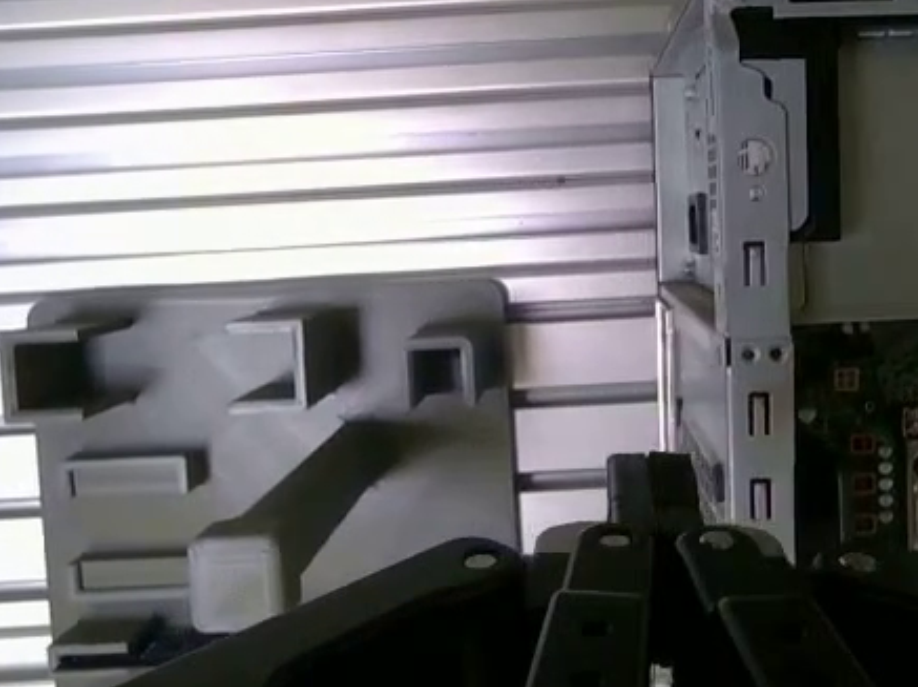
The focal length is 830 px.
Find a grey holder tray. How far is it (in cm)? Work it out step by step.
Pixel: (257, 444)
Endpoints: (43, 504), (512, 418)
Apparent size = √((512 − 43)² + (504 − 418)²) = 477 px
Actual size ≈ 21.9 cm
Distance from the camera = focal length × actual size / apparent size = 830 × 21.9 / 477 = 38.1 cm
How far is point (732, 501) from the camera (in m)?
0.211
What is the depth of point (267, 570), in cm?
23.9
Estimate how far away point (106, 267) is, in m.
0.379
